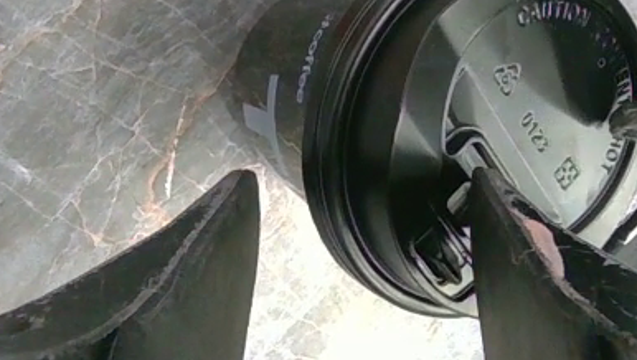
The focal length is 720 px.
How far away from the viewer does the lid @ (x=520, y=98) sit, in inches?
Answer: Somewhere near 5.9 in.
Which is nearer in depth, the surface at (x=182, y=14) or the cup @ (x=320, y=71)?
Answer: the cup @ (x=320, y=71)
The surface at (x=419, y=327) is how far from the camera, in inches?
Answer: 11.4 in from the camera.
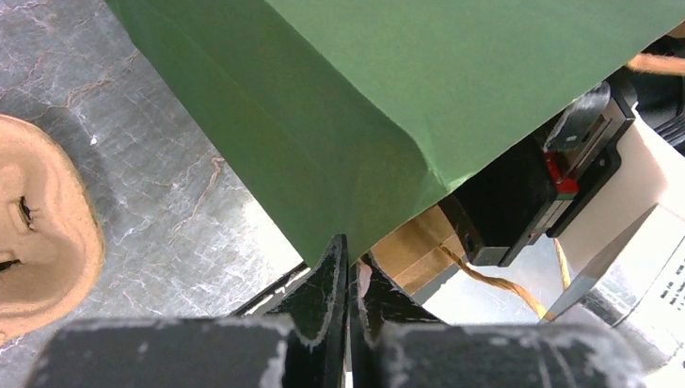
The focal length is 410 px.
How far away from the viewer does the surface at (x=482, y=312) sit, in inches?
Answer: Somewhere near 19.1 in.
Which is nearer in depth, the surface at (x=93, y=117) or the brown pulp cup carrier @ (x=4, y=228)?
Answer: the brown pulp cup carrier @ (x=4, y=228)
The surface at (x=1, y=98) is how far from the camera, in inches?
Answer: 9.7 in from the camera.
